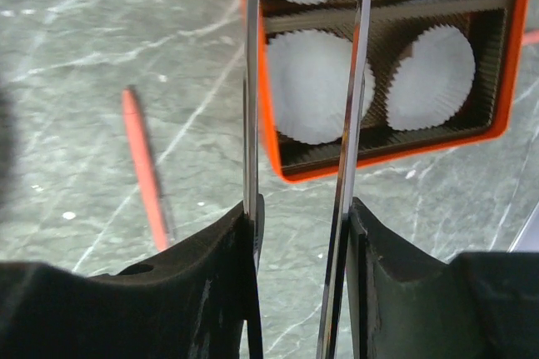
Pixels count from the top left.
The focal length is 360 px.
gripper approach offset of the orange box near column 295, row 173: 7.8 cm
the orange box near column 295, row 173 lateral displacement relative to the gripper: Left: 1.1 cm
